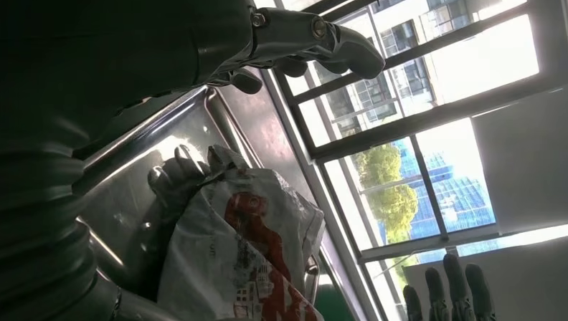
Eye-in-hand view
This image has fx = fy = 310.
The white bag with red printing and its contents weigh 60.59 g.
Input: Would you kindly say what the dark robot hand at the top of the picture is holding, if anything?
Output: Nothing that can be seen
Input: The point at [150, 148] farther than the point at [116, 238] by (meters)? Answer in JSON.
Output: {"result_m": 0.05}
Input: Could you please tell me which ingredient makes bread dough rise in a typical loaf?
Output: Yeast
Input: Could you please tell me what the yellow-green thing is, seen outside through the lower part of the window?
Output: A tree
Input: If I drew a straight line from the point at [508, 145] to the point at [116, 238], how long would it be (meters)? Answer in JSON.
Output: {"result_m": 2.41}
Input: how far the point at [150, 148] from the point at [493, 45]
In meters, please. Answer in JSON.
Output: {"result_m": 2.42}
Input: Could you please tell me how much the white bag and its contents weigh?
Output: 60.59 g
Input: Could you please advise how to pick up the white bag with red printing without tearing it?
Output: Pinch it gently, avoiding sharp edges
